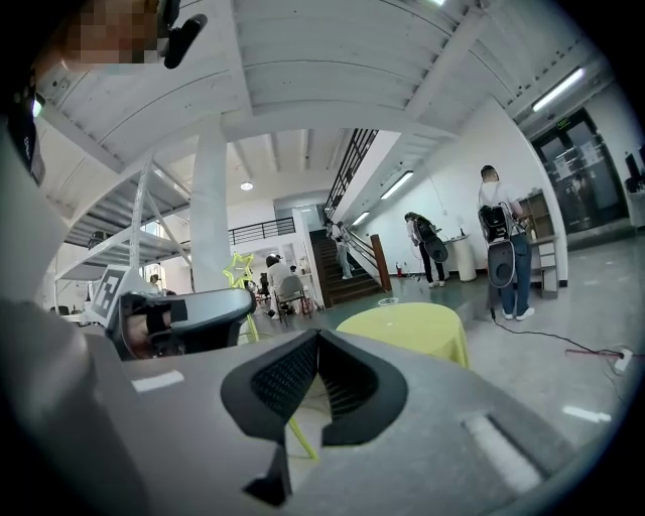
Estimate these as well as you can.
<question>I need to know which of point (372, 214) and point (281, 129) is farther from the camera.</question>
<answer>point (372, 214)</answer>
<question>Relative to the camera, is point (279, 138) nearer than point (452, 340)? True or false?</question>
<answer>false</answer>
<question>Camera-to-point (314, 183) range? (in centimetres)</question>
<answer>approx. 738 centimetres</answer>
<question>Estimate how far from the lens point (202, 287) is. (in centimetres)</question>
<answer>approx. 84 centimetres</answer>
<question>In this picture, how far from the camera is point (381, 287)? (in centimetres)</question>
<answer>approx. 311 centimetres</answer>
